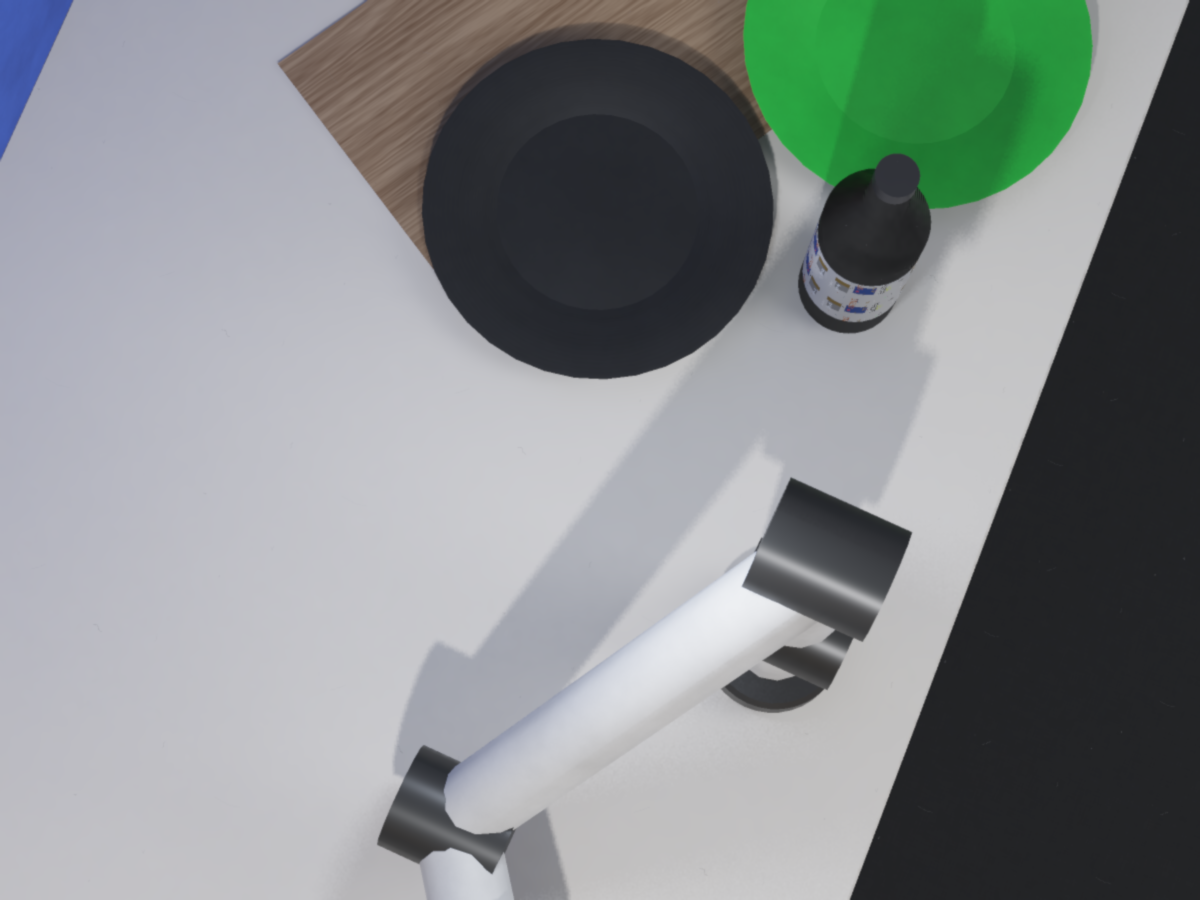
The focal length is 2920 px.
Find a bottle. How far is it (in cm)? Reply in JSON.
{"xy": [865, 246], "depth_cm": 199.9}
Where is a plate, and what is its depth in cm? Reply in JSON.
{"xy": [597, 209], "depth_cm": 221.1}
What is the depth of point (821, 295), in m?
2.13
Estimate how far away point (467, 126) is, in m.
2.21
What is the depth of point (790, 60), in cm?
223.0
